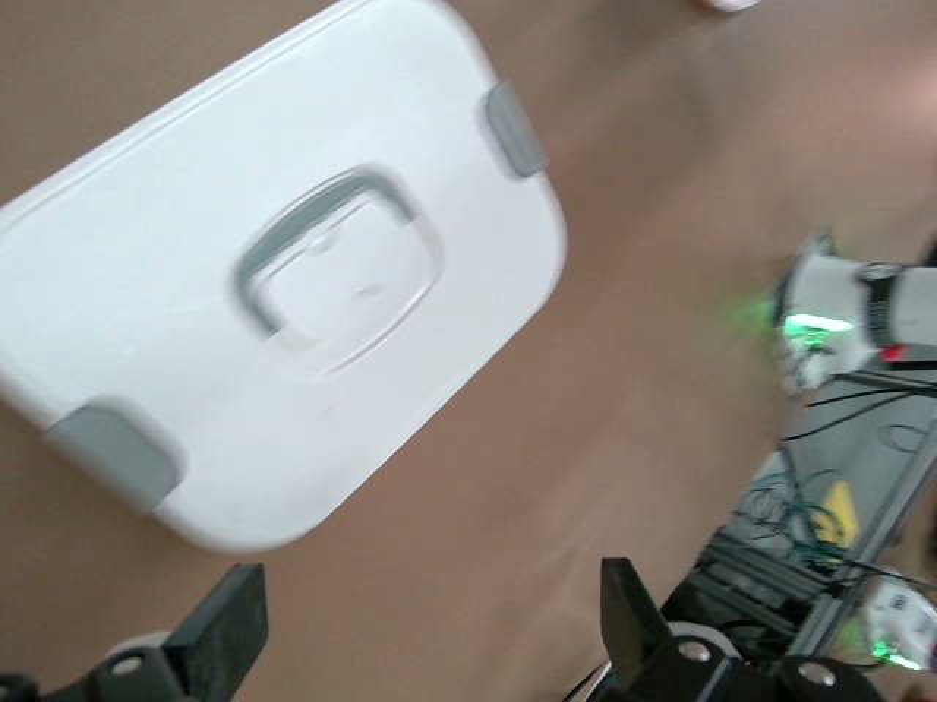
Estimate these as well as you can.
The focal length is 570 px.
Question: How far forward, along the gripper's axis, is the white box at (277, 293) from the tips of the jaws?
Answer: about 17.1 centimeters

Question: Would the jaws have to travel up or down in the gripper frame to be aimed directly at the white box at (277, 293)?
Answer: up

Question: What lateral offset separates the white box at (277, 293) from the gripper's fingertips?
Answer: 10.3 centimeters left

